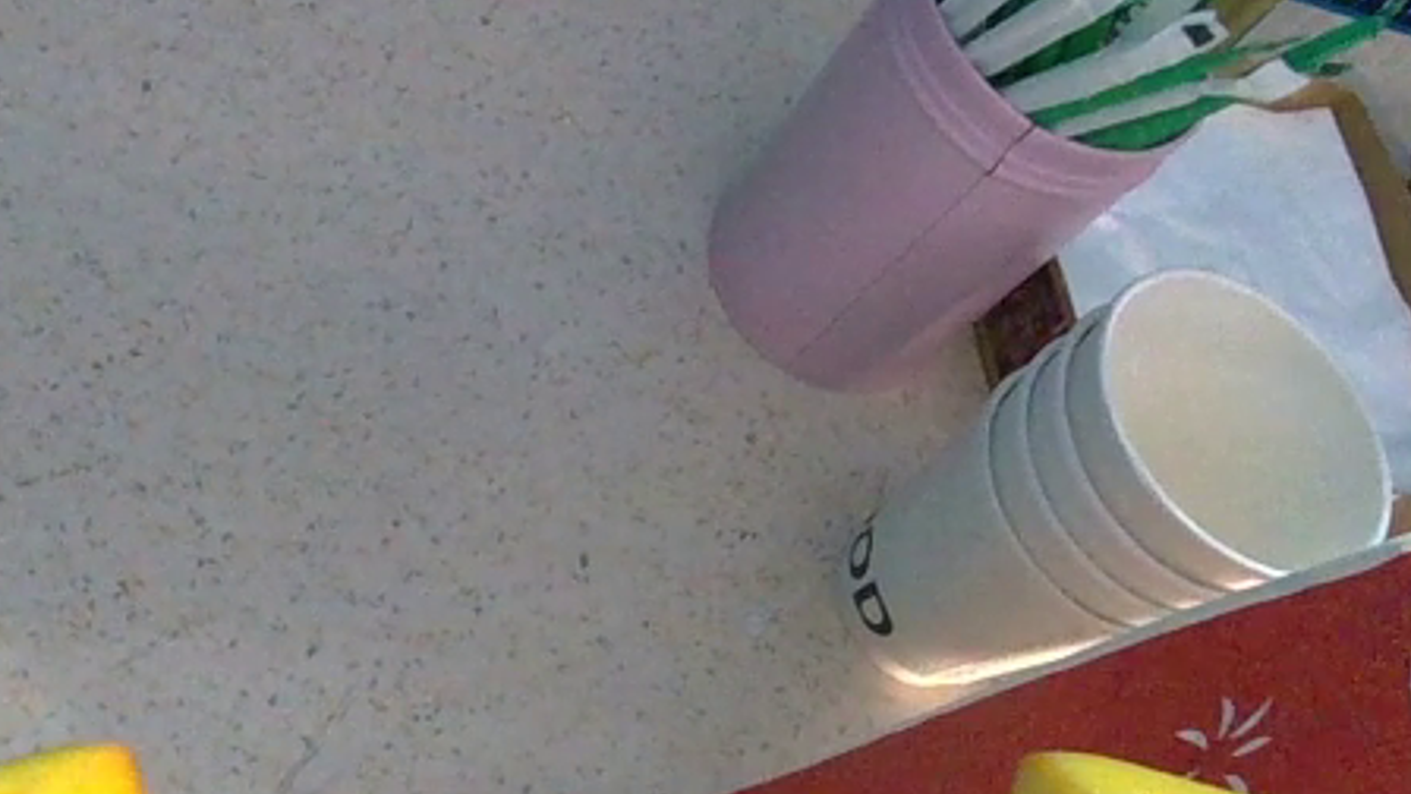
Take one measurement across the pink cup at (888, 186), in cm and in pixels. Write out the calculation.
Real size ≈ 9.3 cm
Endpoints: (798, 109), (1006, 287)
Apparent size = √((1006 − 798)² + (287 − 109)²) = 274 px
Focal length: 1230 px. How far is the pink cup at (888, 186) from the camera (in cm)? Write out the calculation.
Distance = focal length × real size / apparent size = 1230 × 9.3 / 274 = 41.7 cm
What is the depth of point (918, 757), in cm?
23.7
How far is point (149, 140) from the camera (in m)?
0.44
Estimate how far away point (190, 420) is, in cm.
39.4
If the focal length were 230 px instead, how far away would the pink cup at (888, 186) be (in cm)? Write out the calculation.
Distance = focal length × real size / apparent size = 230 × 9.3 / 274 = 7.8 cm
